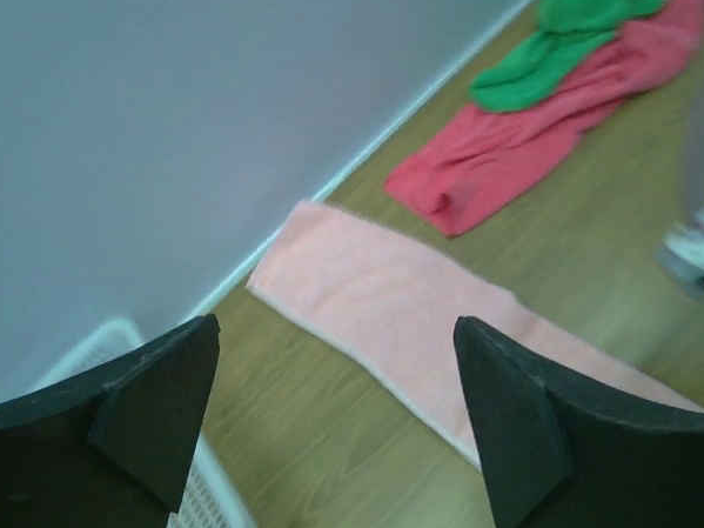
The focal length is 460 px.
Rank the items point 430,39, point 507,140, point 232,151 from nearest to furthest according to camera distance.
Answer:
point 232,151 → point 507,140 → point 430,39

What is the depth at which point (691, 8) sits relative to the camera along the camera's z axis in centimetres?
61.0

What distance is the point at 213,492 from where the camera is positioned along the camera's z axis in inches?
19.62

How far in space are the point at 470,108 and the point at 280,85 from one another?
0.276 m

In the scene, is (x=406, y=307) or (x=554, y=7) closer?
(x=406, y=307)

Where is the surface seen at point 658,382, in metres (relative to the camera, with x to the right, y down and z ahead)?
(0.291, 0.113, 0.427)

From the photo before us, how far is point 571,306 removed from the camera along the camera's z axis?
493mm

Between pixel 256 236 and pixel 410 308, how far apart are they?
0.260 meters

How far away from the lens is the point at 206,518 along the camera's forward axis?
490 millimetres

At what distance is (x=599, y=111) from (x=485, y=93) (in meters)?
0.152

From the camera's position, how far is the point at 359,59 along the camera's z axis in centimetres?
59.5

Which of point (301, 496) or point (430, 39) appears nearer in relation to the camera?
point (301, 496)

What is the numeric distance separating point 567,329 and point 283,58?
43.2 centimetres

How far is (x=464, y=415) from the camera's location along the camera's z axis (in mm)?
473

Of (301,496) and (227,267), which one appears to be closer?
(301,496)

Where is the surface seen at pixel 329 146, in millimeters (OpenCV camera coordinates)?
(-31, -167, 658)

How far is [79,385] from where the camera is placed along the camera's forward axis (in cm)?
8.9

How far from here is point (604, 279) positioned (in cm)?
49.5

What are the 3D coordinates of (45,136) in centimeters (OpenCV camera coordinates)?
(-27.8, -11.5, 41.7)

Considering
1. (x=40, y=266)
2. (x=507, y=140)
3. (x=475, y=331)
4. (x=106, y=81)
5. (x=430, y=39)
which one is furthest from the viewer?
(x=430, y=39)

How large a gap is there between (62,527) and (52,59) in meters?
0.430

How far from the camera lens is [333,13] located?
53.0 centimetres

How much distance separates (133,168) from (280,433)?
0.337 m
